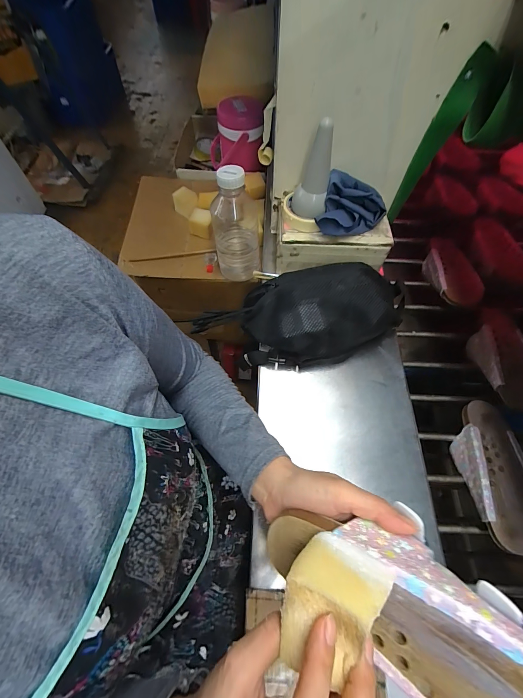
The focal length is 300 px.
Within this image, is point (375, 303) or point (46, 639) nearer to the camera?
point (46, 639)

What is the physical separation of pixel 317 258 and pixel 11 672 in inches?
21.63

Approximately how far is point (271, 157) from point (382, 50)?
0.224 m

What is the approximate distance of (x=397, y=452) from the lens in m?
0.424

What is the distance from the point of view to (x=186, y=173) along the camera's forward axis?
808 millimetres

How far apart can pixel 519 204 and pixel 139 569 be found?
1057mm

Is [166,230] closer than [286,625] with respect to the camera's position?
No

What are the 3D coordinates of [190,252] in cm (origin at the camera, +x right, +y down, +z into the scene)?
(-16.8, -22.9, 71.0)

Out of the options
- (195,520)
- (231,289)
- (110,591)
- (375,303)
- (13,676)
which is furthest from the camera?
(231,289)

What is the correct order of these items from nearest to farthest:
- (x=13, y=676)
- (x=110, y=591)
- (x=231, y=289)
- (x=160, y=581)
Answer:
(x=13, y=676) → (x=110, y=591) → (x=160, y=581) → (x=231, y=289)

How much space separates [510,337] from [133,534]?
0.658 metres

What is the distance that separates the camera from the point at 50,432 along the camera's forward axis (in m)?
0.160

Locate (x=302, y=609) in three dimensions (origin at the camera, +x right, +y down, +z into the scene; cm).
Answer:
(2.4, 15.3, 17.6)

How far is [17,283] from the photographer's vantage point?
15.9cm

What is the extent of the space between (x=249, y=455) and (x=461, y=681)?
0.633 ft

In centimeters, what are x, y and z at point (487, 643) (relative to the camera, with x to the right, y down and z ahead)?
(12.7, 16.5, 16.8)

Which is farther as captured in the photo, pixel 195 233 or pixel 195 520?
pixel 195 233

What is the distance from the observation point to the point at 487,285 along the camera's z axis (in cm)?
60.1

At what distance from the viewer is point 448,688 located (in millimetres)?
181

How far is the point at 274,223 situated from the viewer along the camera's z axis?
0.621 m

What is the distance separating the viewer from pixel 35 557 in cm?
15.1

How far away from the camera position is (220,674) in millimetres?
183

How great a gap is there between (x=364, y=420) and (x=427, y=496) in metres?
0.121
